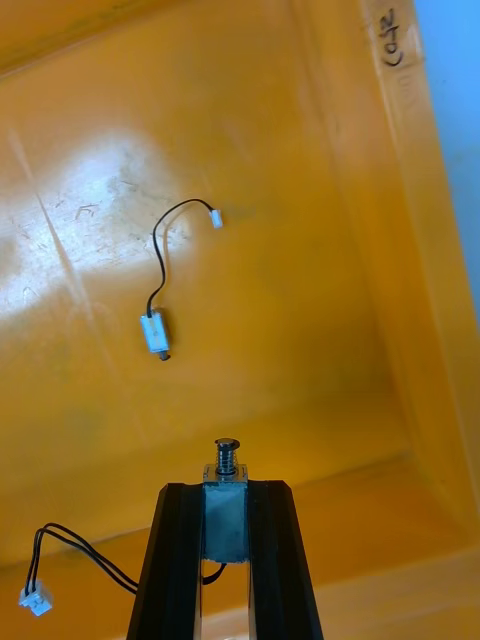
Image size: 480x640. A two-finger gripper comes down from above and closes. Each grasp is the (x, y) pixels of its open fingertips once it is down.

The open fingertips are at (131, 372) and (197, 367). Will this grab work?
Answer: No

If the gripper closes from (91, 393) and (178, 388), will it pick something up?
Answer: No

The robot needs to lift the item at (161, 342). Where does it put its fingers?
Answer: [[128, 334], [188, 326]]

